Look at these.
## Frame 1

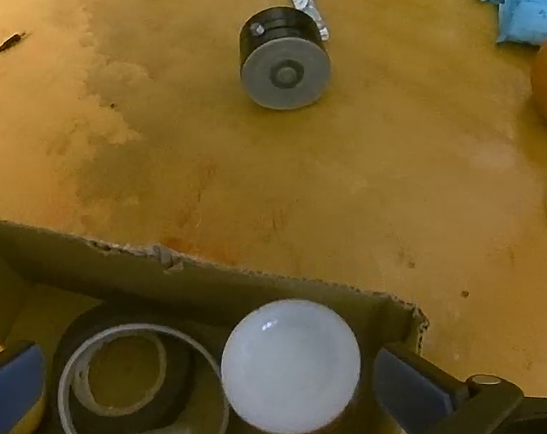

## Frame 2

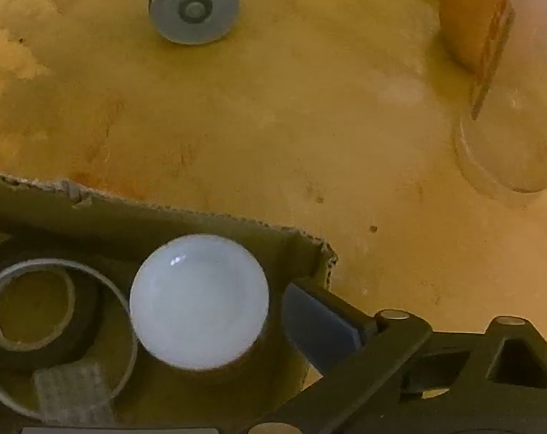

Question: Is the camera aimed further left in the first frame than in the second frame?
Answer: Yes

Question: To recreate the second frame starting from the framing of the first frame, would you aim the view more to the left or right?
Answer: Right

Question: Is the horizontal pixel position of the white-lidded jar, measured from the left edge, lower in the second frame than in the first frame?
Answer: Yes

